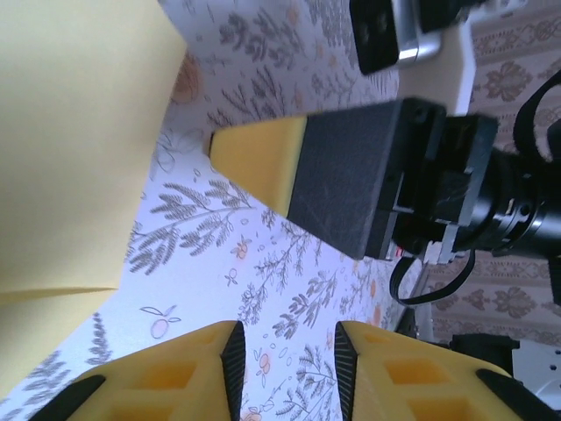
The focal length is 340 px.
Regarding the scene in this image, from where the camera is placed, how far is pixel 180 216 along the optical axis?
159 mm

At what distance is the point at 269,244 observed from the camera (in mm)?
221

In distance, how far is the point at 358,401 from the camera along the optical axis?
0.07 metres

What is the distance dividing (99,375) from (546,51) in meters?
0.75

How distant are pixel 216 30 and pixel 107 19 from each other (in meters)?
0.07

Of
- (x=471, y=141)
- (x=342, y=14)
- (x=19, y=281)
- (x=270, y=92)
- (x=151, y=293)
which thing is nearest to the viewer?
(x=19, y=281)

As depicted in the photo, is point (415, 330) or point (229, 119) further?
point (415, 330)

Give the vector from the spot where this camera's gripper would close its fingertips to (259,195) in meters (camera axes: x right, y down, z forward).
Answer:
(-0.010, -0.040, 0.029)

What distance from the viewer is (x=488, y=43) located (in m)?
0.60

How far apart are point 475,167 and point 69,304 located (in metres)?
0.15

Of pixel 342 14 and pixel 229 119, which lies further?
pixel 342 14

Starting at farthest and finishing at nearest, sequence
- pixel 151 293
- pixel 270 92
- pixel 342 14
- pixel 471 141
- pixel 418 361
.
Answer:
1. pixel 342 14
2. pixel 270 92
3. pixel 151 293
4. pixel 471 141
5. pixel 418 361

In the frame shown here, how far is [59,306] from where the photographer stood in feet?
0.37

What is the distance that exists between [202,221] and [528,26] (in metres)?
0.68

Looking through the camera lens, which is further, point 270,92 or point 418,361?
point 270,92

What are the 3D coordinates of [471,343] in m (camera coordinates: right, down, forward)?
(0.235, 0.165, 0.423)

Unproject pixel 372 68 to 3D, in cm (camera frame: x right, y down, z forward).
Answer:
(4.6, -7.3, 17.6)

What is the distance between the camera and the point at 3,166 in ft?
0.33

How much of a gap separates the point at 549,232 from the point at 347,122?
13.5cm

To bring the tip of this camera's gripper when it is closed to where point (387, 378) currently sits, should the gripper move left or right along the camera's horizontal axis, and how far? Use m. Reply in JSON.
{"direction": "right", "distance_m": 0.017}

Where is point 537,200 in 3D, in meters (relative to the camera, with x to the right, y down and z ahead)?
(0.124, -0.005, 0.165)

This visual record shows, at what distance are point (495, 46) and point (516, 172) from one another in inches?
22.50

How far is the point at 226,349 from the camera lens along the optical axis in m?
0.07

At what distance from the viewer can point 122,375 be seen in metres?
0.06

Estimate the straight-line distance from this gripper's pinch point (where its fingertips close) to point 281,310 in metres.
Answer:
0.14

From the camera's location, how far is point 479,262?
0.69 meters

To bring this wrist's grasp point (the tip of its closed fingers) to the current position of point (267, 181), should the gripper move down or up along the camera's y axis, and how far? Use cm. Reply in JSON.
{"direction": "up", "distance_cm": 4.5}
